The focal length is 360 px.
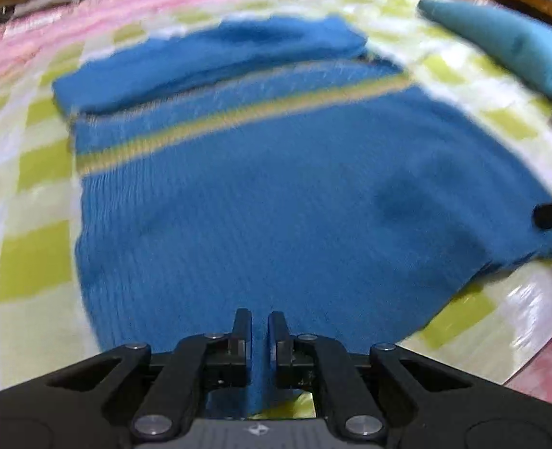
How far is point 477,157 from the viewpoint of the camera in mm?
247

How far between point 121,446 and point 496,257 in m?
0.217

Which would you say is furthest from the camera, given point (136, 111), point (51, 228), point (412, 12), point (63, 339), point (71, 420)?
point (412, 12)

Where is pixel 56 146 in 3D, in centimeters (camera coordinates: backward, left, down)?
(-27.5, 19.8, -7.3)

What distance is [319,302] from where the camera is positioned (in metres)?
0.175

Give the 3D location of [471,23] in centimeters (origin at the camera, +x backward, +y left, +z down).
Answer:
(-43.2, -30.8, -31.2)

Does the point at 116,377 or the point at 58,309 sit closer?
the point at 116,377

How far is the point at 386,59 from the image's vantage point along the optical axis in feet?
1.154

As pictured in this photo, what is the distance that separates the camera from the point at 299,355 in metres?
0.104

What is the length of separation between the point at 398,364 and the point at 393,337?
0.092m

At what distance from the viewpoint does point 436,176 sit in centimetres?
23.2

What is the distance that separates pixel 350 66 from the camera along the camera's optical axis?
34.8 centimetres

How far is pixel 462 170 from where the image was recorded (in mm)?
236

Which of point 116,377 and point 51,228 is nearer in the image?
point 116,377

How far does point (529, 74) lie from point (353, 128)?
32.4cm

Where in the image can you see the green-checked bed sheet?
(15, 267)

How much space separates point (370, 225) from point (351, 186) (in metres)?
0.032

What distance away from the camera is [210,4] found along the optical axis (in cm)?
61.1

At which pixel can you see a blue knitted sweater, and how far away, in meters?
[279,200], 0.217 meters
